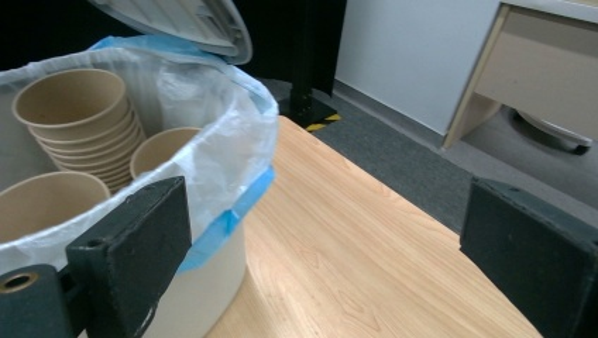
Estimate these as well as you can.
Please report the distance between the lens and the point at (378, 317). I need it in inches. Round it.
~14in
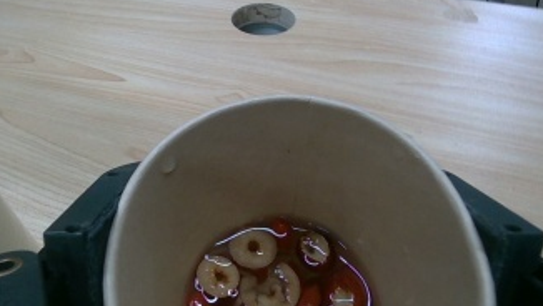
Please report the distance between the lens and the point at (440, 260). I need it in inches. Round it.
~3in
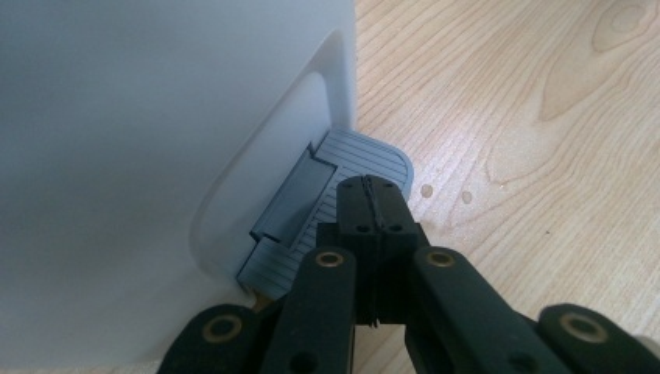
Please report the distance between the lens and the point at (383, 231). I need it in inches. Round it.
~3in
